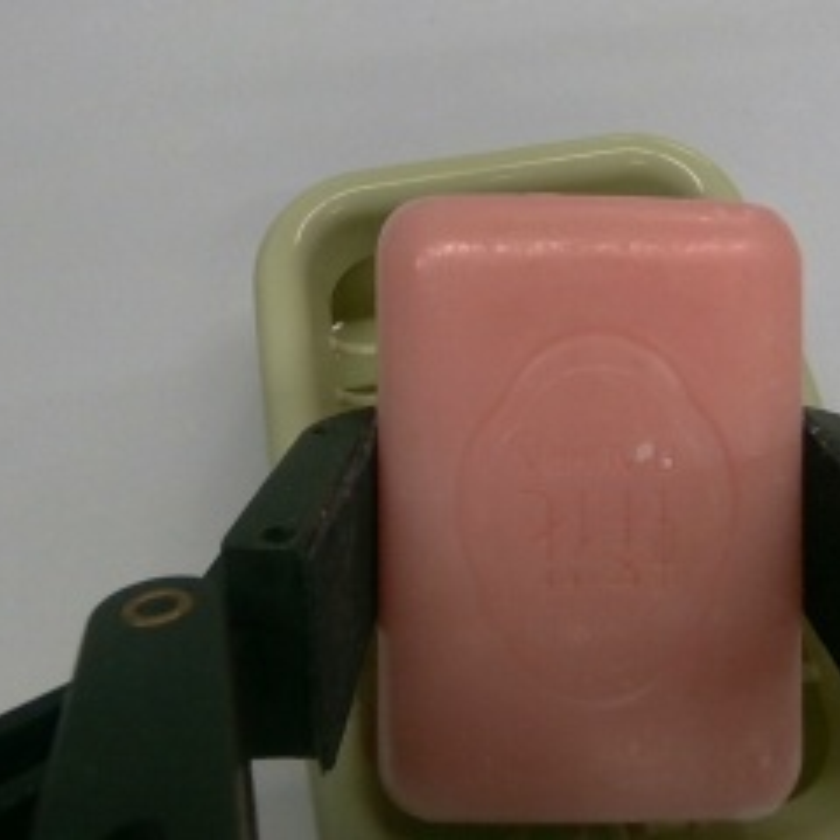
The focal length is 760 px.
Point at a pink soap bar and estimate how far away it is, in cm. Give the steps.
Location: (593, 323)
Edges: (383, 509), (799, 509)
Size in pixels = 799 − 383 = 416 px
Physical size ≈ 4.6 cm
Depth = focal length × physical size ÷ size in pixels = 760 × 4.6 ÷ 416 = 8.4 cm
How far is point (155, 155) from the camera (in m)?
0.167
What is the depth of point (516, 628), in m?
0.080
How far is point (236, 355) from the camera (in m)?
0.152
